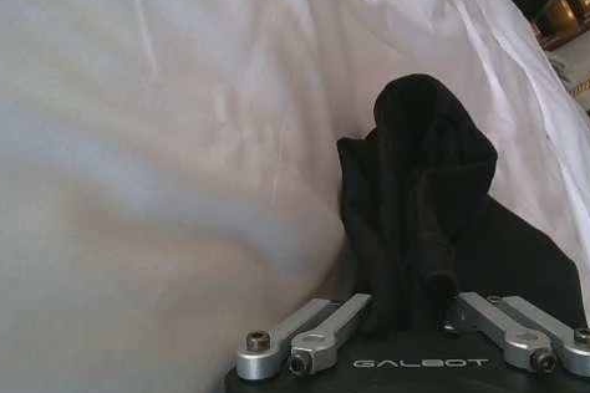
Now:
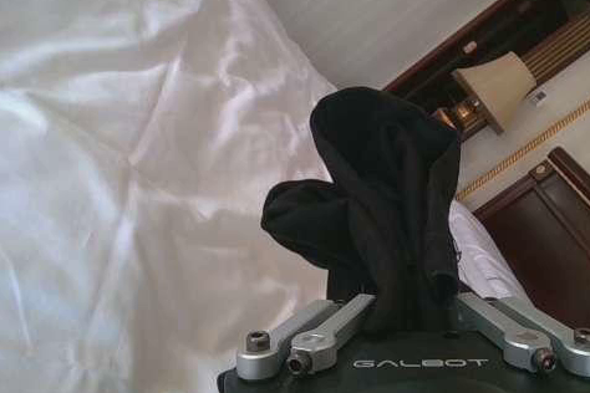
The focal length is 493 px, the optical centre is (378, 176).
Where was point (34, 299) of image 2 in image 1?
out of view
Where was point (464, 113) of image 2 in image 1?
[588, 0]
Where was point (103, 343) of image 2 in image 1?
[273, 101]
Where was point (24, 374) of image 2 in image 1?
[151, 103]
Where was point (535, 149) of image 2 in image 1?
out of view
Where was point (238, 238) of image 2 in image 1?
[404, 44]
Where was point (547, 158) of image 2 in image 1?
out of view
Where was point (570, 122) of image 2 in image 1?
out of view
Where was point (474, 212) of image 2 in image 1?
[585, 113]
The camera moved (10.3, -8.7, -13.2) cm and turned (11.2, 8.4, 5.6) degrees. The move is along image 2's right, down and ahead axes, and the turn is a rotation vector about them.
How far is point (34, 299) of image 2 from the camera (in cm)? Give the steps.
Match in image 1: out of view, so can't triangulate
Depth by eye ≈ 27.0 cm
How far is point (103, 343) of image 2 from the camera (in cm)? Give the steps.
Match in image 1: (273, 101)
Lens distortion: small
With the camera's turn undone = (273, 101) rotated by (-11.2, -8.4, -5.6) degrees = (193, 211)
Parallax in y = 211 − 343 = -132 px
Pixels from centre = 211 − 176 = 35 px
Depth = (focal length × move down − pixels from centre × move ahead) / parallax = (493 × (-8.7) − 35 × (-13.2)) / (-132) = (-4289.1 − (-462)) / (-132) = -3827.1 / (-132) = 29.0 cm
